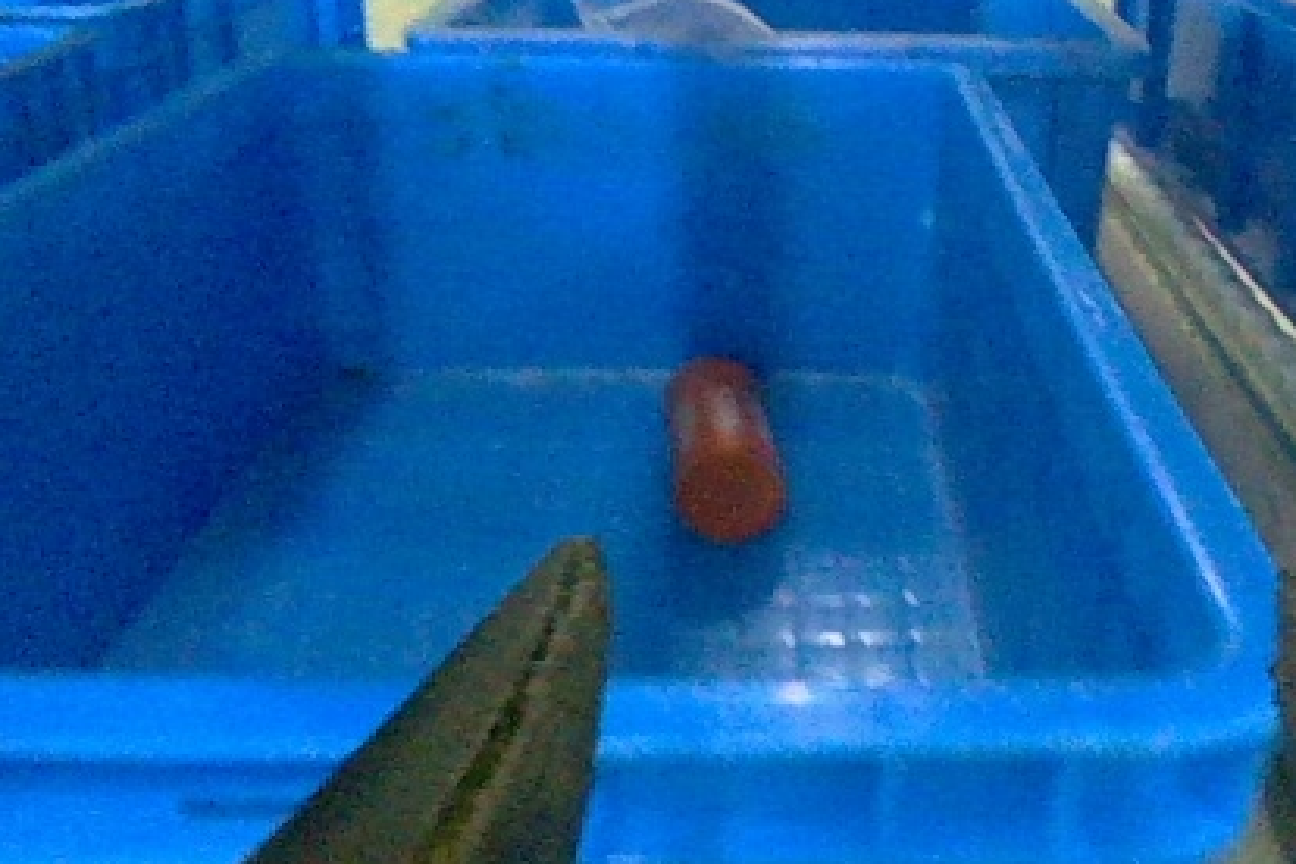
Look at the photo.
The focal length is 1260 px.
| grip width for the orange cap | 0.040 m |
| depth reading for the orange cap | 0.488 m |
